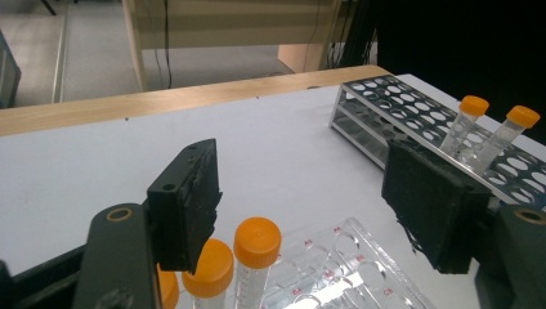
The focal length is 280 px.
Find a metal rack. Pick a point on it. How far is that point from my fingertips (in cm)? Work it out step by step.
Where the fingertips would meet: pixel (297, 159), depth ≈ 11.2 cm
Metal rack: pixel (384, 111), depth ≈ 33.5 cm
Ahead = object depth - fingertip depth = 33.5 - 11.2 = 22.3 cm
Right of the fingertips ≈ 12.4 cm
Down from the fingertips ≈ -5.4 cm
Total distance = sqrt(ahead^2 + right^2 + down^2) = sqrt(22.3^2 + 12.4^2 + (-5.4)^2) = 26.1 cm
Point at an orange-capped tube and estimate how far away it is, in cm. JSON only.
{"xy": [256, 243], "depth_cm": 12.0}
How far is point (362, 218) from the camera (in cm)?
29.8
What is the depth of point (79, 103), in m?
0.423
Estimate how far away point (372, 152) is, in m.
0.363
